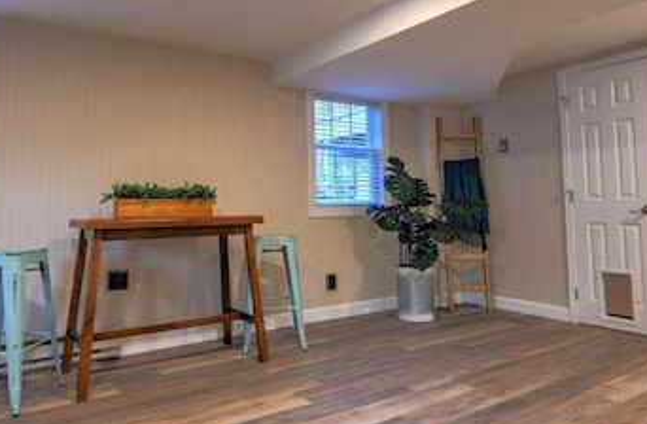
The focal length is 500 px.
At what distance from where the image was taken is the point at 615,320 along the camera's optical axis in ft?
11.9

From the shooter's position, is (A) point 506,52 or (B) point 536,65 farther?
(B) point 536,65

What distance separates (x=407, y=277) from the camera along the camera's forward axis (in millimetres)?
4084

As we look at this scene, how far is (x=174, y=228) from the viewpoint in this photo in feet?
9.01

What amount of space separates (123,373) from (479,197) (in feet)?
10.2

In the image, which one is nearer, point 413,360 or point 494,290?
point 413,360

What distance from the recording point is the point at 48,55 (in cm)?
302

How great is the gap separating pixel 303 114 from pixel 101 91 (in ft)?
4.94

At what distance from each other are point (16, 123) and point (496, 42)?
2882 mm

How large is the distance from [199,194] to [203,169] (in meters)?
0.58

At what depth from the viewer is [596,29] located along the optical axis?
312 cm

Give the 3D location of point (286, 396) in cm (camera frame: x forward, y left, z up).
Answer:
(247, 17, -88)

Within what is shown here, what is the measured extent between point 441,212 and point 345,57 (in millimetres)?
1858

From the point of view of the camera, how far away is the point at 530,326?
3.76 meters

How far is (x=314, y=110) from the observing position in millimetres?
4067

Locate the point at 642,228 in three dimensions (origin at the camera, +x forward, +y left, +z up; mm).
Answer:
(3463, -2273, -104)

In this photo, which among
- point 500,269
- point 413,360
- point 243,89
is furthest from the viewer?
point 500,269

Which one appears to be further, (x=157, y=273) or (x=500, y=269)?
(x=500, y=269)

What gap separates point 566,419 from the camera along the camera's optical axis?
212 cm

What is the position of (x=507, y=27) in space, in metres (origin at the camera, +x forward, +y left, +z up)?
(2.63, -1.02, 1.02)

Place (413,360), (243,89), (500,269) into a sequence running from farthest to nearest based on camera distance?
(500,269) → (243,89) → (413,360)

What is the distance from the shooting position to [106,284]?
319cm

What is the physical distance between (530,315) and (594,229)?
35.6 inches
